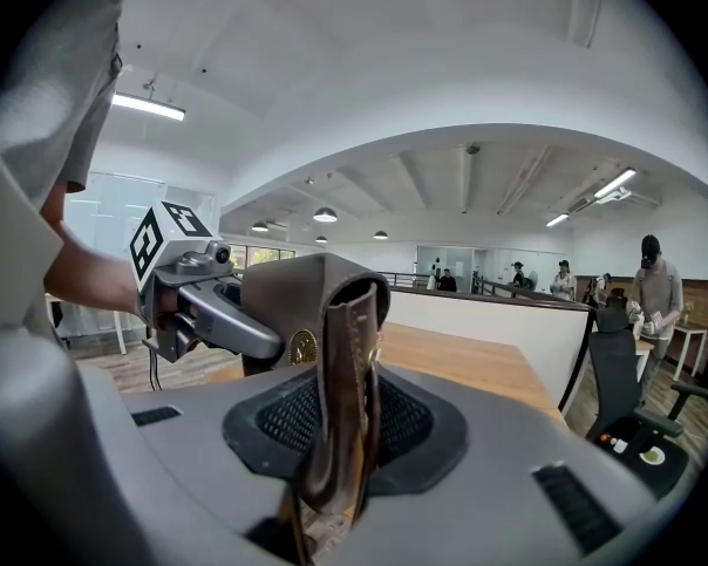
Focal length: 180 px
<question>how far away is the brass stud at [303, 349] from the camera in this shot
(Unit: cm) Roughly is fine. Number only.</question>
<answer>12</answer>
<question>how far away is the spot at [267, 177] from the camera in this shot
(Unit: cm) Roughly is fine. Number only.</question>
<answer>202</answer>
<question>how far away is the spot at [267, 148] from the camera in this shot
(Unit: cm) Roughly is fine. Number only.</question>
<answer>205</answer>
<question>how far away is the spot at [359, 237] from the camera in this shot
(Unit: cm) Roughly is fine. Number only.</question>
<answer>742</answer>
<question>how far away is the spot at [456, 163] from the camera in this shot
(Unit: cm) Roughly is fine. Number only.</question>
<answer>334</answer>
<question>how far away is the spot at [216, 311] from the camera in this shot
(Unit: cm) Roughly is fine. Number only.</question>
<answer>12</answer>
